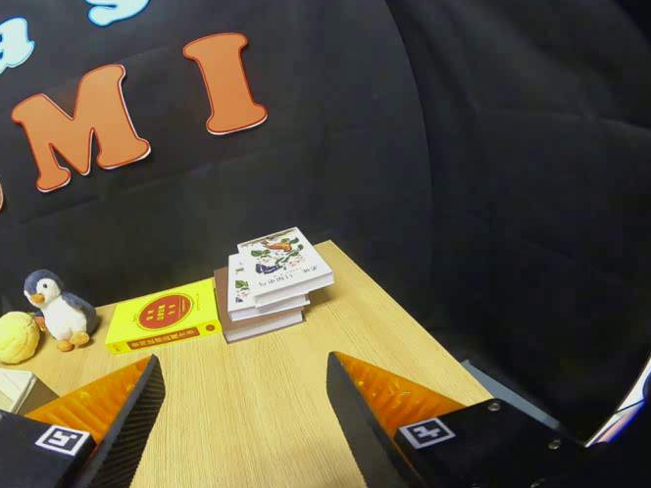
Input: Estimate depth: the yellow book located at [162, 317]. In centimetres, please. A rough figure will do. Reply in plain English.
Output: The camera is 60 centimeters from the yellow book located at [162, 317].
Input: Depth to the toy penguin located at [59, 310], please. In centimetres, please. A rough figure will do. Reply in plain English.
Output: 53 centimeters or so.
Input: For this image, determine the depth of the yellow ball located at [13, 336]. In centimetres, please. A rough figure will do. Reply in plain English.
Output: 45 centimeters, roughly.
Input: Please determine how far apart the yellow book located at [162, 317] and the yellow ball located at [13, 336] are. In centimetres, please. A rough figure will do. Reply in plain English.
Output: Estimated: 40 centimeters.
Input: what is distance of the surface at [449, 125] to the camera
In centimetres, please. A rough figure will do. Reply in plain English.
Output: It's roughly 80 centimeters from the lens.
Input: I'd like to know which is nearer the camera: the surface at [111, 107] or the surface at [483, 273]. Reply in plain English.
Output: Pretty sure it's the surface at [111, 107].
